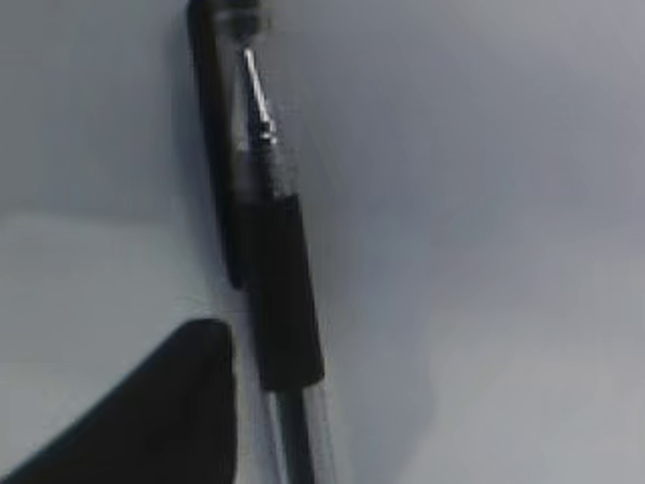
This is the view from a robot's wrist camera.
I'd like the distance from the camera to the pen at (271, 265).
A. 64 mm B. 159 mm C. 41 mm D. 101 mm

B. 159 mm

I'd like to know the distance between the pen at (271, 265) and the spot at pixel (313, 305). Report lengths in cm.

1.0 cm

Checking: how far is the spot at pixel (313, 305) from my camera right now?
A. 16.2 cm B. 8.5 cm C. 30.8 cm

A. 16.2 cm

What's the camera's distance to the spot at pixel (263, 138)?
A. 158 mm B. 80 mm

A. 158 mm

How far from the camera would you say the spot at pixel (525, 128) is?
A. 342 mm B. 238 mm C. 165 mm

C. 165 mm

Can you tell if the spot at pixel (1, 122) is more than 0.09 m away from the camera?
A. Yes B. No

A. Yes

